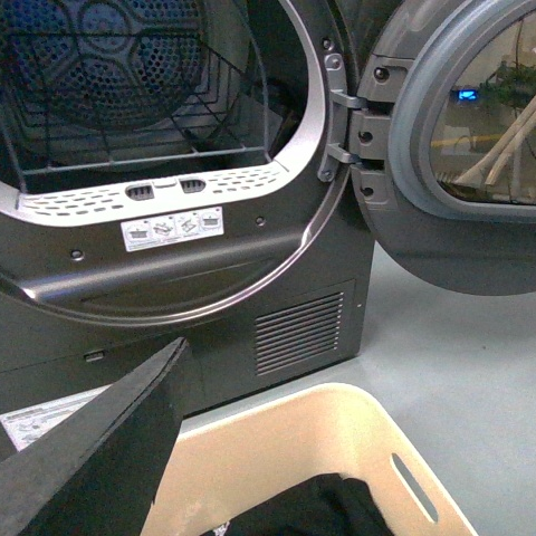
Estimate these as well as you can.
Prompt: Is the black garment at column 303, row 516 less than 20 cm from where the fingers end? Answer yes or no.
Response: no

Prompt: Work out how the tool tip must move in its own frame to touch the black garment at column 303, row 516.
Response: 3.4 cm left / 36.2 cm down / 18.6 cm forward

